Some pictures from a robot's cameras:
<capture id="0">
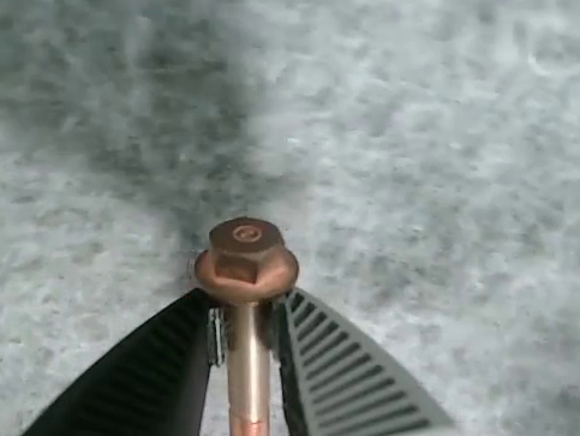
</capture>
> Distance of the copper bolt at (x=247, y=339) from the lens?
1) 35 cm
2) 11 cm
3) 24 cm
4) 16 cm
2
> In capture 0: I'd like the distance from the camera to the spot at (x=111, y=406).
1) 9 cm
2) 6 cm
1
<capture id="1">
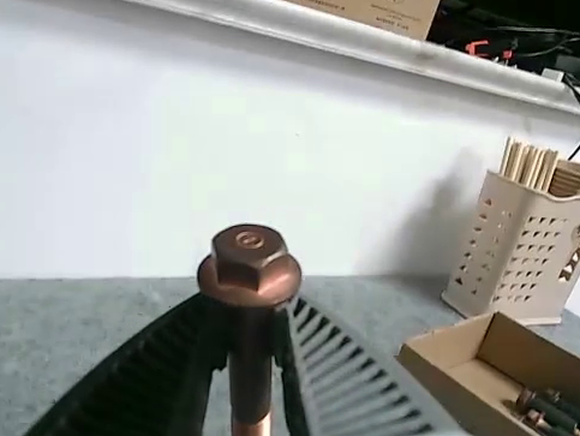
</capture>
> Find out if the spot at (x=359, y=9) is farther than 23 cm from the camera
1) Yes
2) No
1
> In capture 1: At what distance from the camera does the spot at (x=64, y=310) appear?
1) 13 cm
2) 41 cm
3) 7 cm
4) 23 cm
2
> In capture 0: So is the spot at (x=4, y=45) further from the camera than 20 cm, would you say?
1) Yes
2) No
2
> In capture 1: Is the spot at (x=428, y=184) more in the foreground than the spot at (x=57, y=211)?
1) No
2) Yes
1
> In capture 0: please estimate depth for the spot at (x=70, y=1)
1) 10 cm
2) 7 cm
1
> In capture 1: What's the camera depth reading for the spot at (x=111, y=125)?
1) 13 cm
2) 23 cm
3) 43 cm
3
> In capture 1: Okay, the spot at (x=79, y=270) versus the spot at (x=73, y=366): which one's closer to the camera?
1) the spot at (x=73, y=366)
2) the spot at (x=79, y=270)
1
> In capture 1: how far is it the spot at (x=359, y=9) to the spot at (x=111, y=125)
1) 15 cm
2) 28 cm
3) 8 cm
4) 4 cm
2
